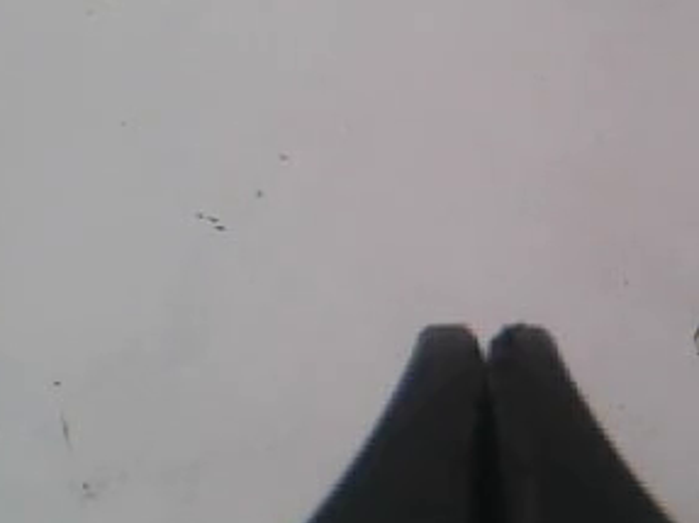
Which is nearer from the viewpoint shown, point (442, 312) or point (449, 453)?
point (449, 453)

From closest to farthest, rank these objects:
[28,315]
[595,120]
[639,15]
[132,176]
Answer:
1. [28,315]
2. [132,176]
3. [595,120]
4. [639,15]

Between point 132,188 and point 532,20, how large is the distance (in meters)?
0.150

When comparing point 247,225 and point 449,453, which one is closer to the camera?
point 449,453

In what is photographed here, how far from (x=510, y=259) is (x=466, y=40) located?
0.315 feet

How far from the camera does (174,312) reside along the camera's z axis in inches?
12.18

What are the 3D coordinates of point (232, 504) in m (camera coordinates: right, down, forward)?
(-0.025, 0.052, 0.276)

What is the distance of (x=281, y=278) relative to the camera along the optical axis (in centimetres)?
31.8

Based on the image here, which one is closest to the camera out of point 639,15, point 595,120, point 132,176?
point 132,176

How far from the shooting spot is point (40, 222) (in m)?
0.326

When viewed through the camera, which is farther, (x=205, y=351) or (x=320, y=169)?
(x=320, y=169)

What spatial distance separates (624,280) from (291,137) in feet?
0.346

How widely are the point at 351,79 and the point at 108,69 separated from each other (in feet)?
0.241

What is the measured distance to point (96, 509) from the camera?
0.275m

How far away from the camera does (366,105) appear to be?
0.365 meters

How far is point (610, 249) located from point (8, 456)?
0.528ft

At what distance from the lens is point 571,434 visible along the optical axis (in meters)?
0.095

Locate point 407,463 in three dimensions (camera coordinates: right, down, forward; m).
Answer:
(0.004, 0.015, 0.092)

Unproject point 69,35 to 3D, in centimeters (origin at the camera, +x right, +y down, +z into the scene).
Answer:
(-8.7, -7.1, 37.8)

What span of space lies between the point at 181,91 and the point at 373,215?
0.075 metres

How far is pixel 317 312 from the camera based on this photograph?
31.2cm

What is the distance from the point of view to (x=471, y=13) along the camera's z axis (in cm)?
40.0

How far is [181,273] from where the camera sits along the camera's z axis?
0.318 meters
